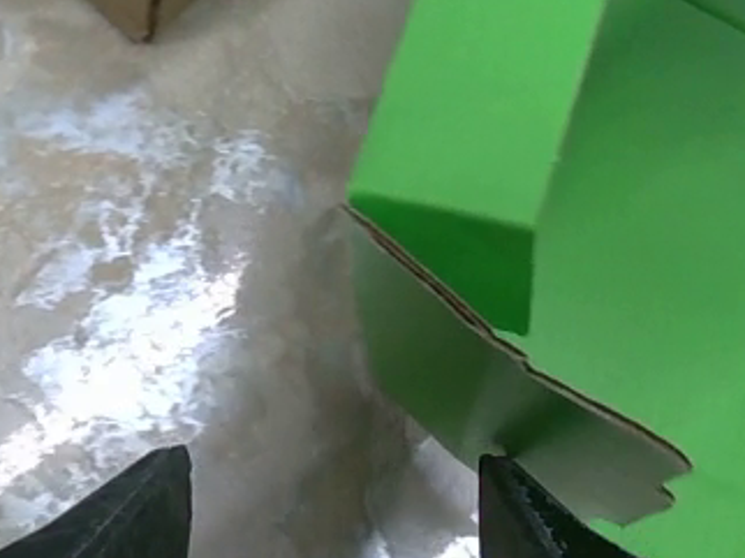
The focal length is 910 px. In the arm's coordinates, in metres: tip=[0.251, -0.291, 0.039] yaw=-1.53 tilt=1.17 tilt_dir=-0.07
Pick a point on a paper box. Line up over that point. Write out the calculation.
Paper box: pixel (632, 193)
Spot straight below the gripper: (299, 497)
Gap right in the picture ≈ 0.078 m
Gap up in the picture ≈ 0.075 m
Picture right, in the arm's axes = (cos(yaw), sin(yaw)) = (cos(-1.53), sin(-1.53)) = (0.041, -0.999)
Picture up, in the arm's axes = (-sin(yaw), cos(yaw)) = (0.999, 0.041)
Move = gap right · picture right + gap up · picture up = 0.078 · (0.041, -0.999) + 0.075 · (0.999, 0.041) = (0.078, -0.075) m
Goal = tip + move = (0.251, -0.291) + (0.078, -0.075) = (0.329, -0.366) m
Length of the move = √(0.078² + (-0.075)²) = 0.108 m
Lined up to begin with (within 0.02 m)? 0.108 ≥ 0.02, so no
